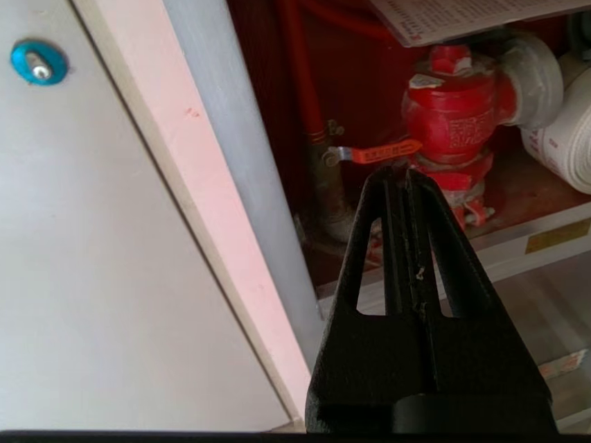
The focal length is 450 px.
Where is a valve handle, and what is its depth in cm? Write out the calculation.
Position in the image: (381, 151)
Edges: (323, 158), (419, 148)
Apparent span = √((419 − 323)² + (158 − 148)²) = 97 px
Real span ≈ 10.3 cm
Depth = focal length × real span / apparent span = 450 × 10.3 / 97 = 47.8 cm
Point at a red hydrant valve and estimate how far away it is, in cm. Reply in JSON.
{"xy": [454, 114], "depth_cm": 46.0}
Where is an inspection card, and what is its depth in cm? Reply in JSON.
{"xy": [485, 2], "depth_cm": 42.1}
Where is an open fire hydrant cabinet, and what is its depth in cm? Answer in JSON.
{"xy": [242, 125], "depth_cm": 34.6}
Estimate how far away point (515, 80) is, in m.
0.487
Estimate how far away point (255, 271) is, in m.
0.729
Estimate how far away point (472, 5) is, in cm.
41.9
